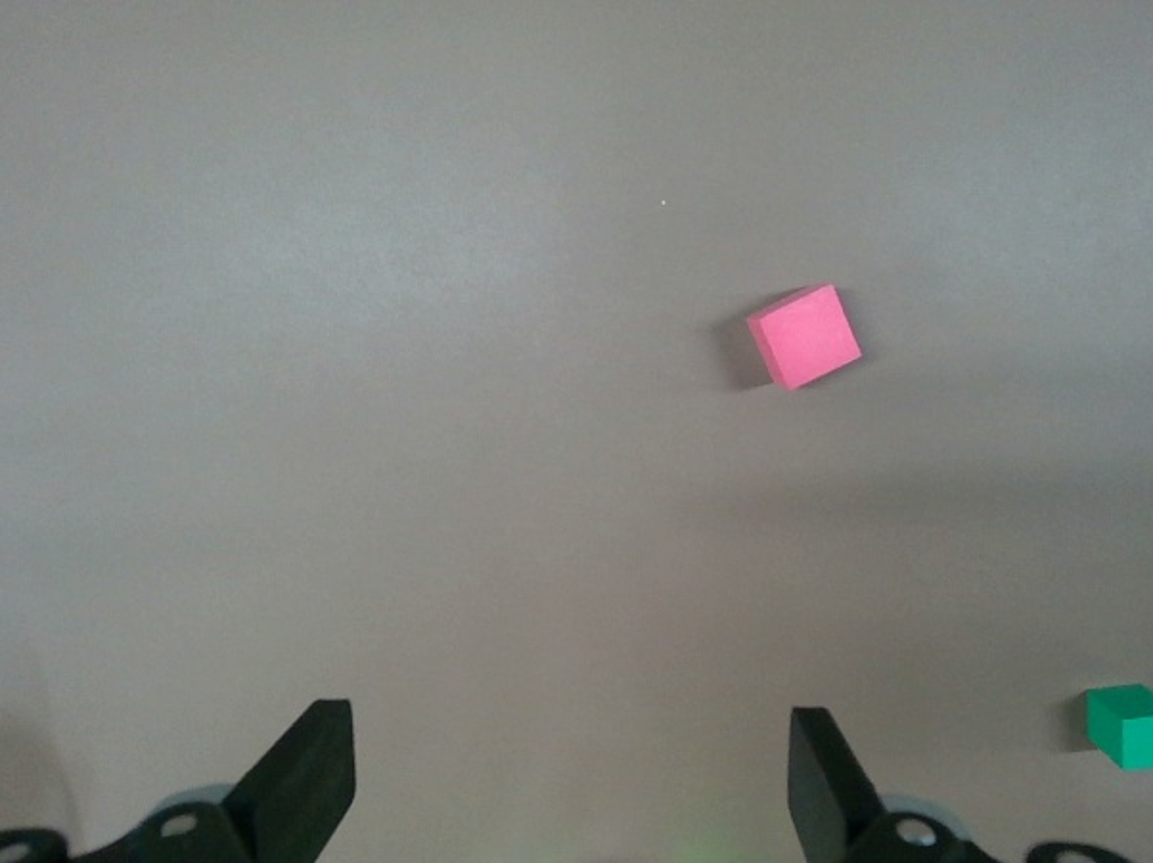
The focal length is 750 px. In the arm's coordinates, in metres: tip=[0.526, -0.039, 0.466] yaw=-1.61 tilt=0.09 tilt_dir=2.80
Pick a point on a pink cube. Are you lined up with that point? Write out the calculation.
Pink cube: at (801, 333)
Going straight down, the gripper lands at: (622, 443)
Error right in the picture ≈ 0.136 m
Error up in the picture ≈ 0.089 m
Picture right, in the arm's axes = (cos(yaw), sin(yaw)) = (cos(-1.61), sin(-1.61)) = (-0.039, -0.999)
Picture up, in the arm's axes = (-sin(yaw), cos(yaw)) = (0.999, -0.039)
Move = error right × picture right + error up × picture up = 0.136 × (-0.039, -0.999) + 0.089 × (0.999, -0.039) = (0.084, -0.139) m
Goal = tip + move = (0.526, -0.039) + (0.084, -0.139) = (0.610, -0.178) m
Distance to move = √(0.084² + (-0.139)²) = 0.162 m
Lined up (within 0.02 m)? 0.162 ≥ 0.02, so no
